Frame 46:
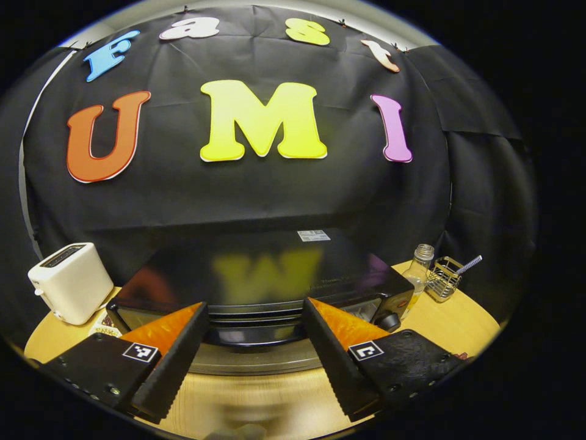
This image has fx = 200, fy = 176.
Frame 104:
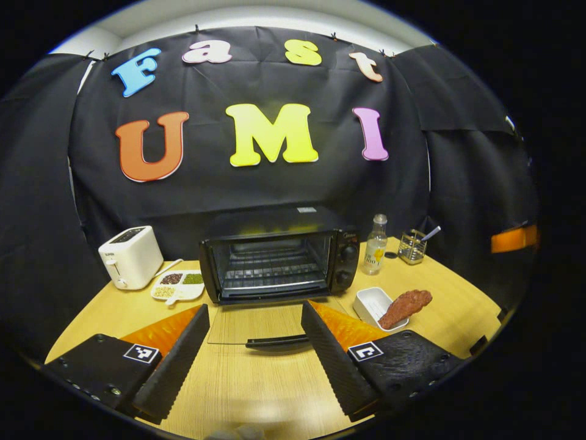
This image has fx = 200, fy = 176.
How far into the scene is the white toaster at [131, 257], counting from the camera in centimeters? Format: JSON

{"result_cm": 37.3}

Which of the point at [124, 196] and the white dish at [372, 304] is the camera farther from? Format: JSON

{"result": "point at [124, 196]"}

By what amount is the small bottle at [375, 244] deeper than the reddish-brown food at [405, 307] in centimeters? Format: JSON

{"result_cm": 20.4}

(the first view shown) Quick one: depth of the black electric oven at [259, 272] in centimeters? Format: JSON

{"result_cm": 19.5}

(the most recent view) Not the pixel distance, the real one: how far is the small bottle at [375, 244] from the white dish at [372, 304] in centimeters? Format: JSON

{"result_cm": 17.9}

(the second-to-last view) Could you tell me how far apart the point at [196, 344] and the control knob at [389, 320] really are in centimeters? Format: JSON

{"result_cm": 19.1}

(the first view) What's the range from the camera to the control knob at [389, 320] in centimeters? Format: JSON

{"result_cm": 17.0}

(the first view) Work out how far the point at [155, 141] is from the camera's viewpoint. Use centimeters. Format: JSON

{"result_cm": 36.0}

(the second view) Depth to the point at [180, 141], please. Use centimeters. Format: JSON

{"result_cm": 56.6}

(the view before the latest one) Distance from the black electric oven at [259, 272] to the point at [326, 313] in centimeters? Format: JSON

{"result_cm": 9.7}

